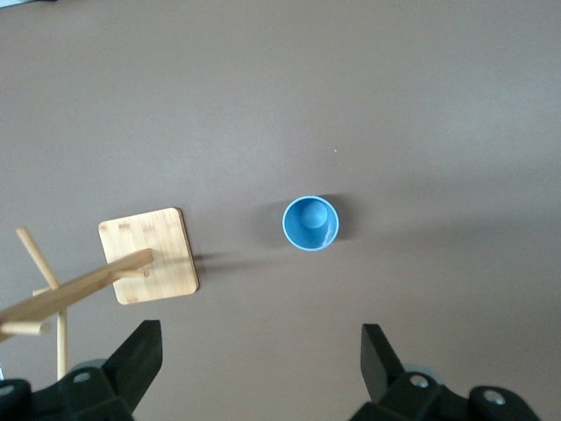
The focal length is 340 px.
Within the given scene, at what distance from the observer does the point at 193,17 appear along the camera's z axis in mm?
565

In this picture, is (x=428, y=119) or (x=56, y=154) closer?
(x=428, y=119)

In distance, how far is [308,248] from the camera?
0.498 meters

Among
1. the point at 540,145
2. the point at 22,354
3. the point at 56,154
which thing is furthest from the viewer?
the point at 22,354

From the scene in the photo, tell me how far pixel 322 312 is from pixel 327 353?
7.9 centimetres

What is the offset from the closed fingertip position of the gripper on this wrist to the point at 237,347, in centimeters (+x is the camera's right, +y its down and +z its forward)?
(-7.4, 18.7, 46.9)

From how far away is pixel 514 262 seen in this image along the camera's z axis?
21.87 inches

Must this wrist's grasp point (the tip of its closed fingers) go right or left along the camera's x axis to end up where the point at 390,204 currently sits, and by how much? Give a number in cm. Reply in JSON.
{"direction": "right", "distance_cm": 18.9}

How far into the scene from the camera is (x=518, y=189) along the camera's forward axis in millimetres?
541

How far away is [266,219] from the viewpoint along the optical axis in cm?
59.5

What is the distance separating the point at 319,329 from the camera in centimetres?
61.0

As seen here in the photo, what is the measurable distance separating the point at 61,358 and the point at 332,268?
15.99 inches

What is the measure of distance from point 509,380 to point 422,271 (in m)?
0.245

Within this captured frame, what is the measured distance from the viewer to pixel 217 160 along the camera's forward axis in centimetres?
59.2

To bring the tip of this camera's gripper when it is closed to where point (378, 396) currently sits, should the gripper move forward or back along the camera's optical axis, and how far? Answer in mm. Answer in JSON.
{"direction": "back", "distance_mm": 40}

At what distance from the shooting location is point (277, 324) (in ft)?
2.028

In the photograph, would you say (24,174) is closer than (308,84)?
No

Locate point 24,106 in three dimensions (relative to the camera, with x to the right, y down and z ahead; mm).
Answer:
(-476, -199, 621)

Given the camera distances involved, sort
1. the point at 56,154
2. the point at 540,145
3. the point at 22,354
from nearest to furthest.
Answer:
the point at 540,145 → the point at 56,154 → the point at 22,354

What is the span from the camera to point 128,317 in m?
0.652

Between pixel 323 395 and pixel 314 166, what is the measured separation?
42.0 cm

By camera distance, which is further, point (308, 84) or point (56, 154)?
point (56, 154)

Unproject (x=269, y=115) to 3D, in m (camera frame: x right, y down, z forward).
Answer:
(-0.023, -0.166, 0.571)

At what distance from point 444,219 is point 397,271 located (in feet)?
0.381

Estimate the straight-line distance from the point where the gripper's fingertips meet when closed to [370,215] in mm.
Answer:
443

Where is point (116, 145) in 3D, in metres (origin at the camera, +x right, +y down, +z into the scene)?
(-0.302, -0.125, 0.610)

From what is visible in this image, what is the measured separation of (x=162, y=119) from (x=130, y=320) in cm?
38.5
